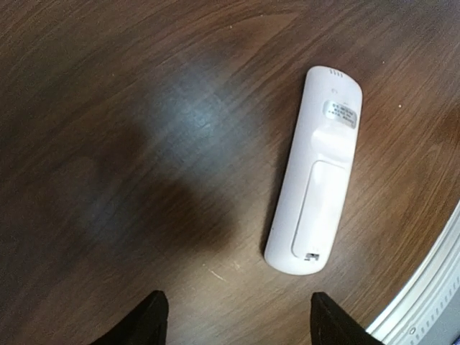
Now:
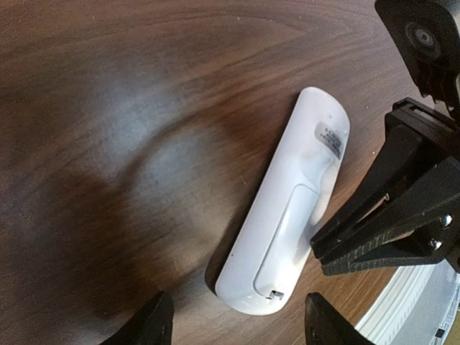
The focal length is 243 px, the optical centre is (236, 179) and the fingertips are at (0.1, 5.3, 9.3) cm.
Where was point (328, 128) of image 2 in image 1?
[335, 103]
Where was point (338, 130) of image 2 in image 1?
[346, 102]
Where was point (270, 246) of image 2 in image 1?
[300, 219]
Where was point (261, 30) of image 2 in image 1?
[255, 29]
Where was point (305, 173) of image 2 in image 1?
[320, 149]
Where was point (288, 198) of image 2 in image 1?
[309, 174]
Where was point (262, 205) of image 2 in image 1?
[289, 184]
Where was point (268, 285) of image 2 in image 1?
[303, 250]
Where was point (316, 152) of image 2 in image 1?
[328, 128]
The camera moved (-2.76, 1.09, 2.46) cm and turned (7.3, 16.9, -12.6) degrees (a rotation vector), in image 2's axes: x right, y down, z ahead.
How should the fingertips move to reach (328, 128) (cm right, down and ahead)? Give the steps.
Match in image 1: (335, 103)
Lens distortion: too large to triangulate
Depth ≈ 13.3 cm
Right of the camera ≈ 5.4 cm
Down from the camera ≈ -3.0 cm
Offset = (right, down, depth) - fingertips = (5.4, -3.0, 13.3) - (0.1, 5.3, 9.3) = (5.3, -8.3, 4.0) cm
Would closing now pinch that exact spot? no
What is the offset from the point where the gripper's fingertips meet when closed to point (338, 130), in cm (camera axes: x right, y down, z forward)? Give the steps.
Match in image 1: (346, 102)
Lens distortion: too large to triangulate
Depth ≈ 13.7 cm
Right of the camera ≈ 6.2 cm
Down from the camera ≈ -3.0 cm
Offset = (right, down, depth) - fingertips = (6.2, -3.0, 13.7) - (0.1, 5.3, 9.3) = (6.1, -8.3, 4.4) cm
Would closing now pinch that exact spot? no
